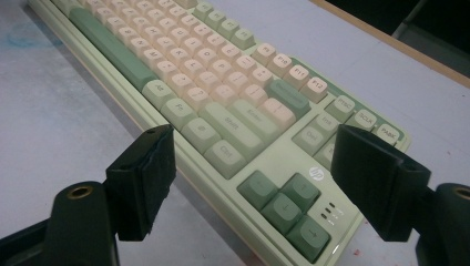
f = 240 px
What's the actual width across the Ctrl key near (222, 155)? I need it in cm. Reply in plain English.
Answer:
roughly 2.2cm
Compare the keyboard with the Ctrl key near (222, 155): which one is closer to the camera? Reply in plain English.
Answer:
Looks like the Ctrl key.
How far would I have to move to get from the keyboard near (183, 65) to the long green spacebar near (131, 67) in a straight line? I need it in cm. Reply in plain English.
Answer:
I'd say 4.0cm.
